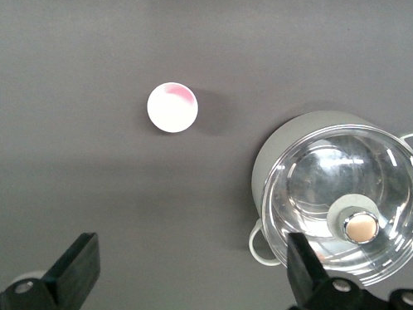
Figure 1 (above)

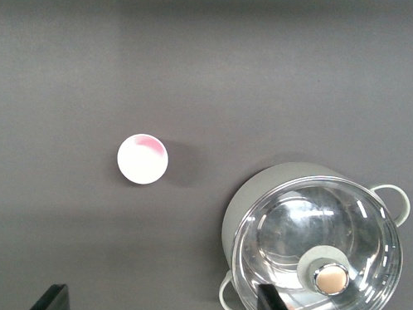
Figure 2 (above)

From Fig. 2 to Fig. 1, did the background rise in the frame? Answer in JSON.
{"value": "yes"}
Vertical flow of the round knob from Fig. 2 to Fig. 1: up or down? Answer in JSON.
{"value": "up"}
